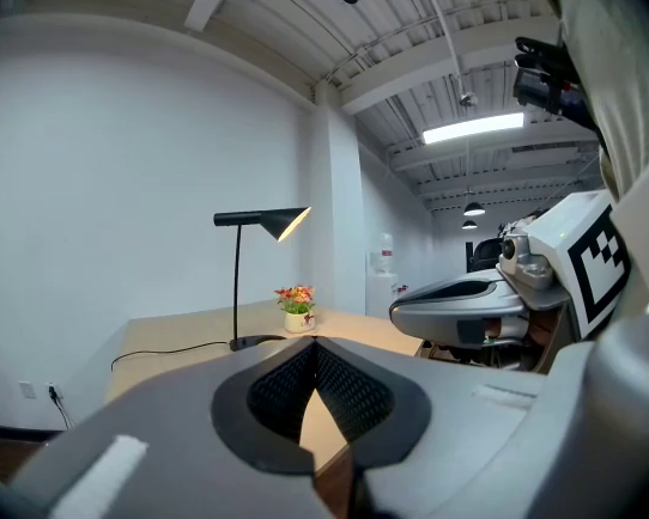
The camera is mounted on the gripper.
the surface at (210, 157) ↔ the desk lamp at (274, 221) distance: 0.8 m
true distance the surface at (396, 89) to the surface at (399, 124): 1.2 m
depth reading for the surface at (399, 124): 2.3 m
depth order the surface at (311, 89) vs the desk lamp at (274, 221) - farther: the surface at (311, 89)
